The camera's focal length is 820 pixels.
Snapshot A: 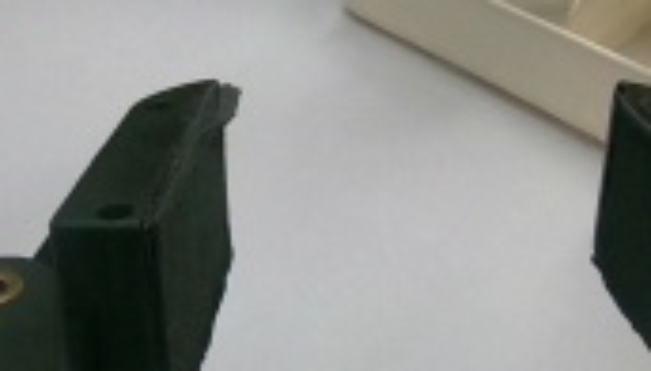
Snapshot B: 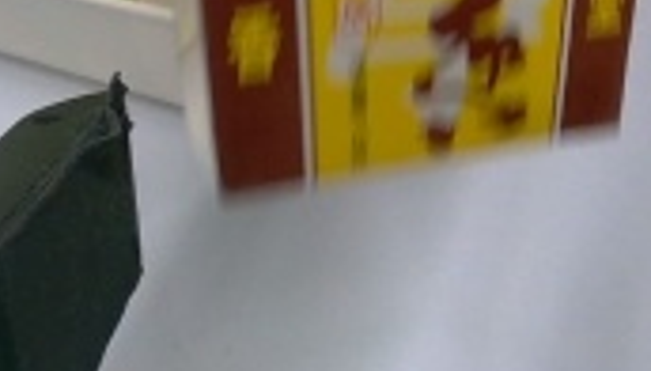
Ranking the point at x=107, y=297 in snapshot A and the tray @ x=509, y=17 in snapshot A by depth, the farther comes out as the tray @ x=509, y=17 in snapshot A.
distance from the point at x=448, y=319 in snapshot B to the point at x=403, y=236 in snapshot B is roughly 1 inch
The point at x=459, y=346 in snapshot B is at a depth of 8 inches.
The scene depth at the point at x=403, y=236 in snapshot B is 9 inches.
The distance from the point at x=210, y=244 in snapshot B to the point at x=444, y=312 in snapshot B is 3 inches.
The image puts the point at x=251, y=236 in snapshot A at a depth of 13 inches.
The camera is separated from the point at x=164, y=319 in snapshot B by 8 inches.
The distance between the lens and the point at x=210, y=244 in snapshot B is 9 inches.
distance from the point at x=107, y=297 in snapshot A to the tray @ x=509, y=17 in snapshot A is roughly 12 inches
